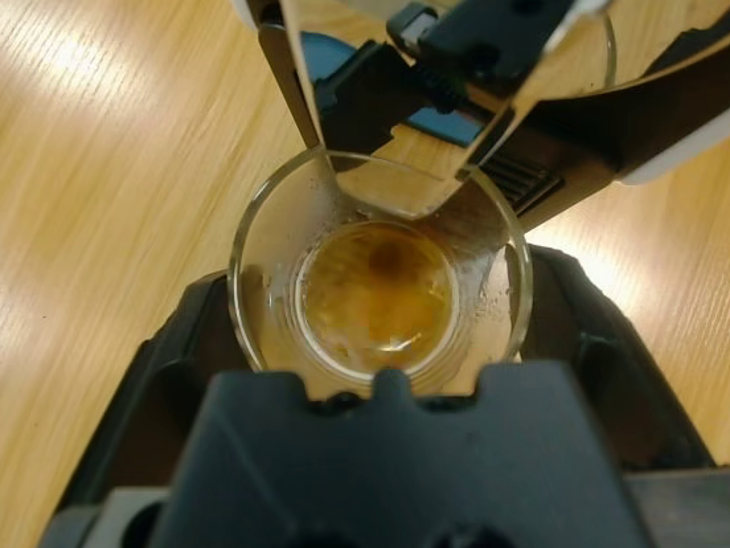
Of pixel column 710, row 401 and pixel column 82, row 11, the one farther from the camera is pixel column 82, row 11.
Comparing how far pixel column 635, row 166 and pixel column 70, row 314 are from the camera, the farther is pixel column 70, row 314.
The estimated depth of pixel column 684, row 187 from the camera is 20.9 cm.
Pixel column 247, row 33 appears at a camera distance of 22.3 cm.
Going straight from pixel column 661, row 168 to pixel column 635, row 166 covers 0.5 cm.
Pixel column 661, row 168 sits 8.2 cm from the camera.
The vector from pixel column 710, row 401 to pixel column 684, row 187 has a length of 11.4 cm.
